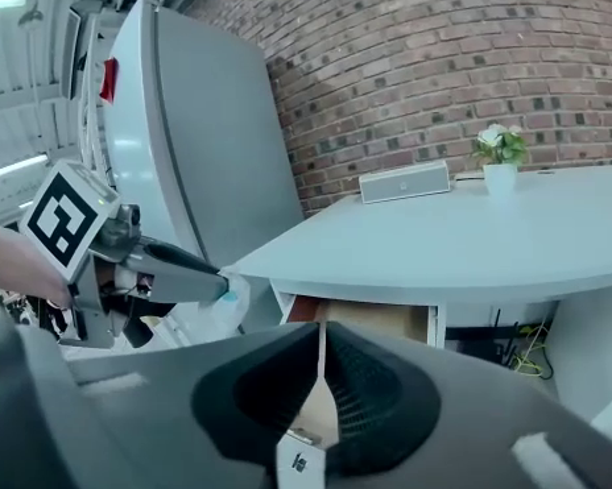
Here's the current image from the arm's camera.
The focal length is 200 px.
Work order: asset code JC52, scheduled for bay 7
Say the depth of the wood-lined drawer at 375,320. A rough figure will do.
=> Around 41 cm
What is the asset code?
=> The asset code is JC52.
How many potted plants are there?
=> There is one potted plant.
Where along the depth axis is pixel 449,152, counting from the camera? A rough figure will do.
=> Around 54 cm
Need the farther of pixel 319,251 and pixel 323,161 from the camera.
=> Pixel 323,161
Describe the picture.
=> A wide-angle view past a gripper's dark jaws shows a white desk with a potted plant and a pale box-shaped object on top, beside a tall pale cabinet-like unit and a brick wall.
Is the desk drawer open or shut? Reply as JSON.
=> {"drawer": "open"}
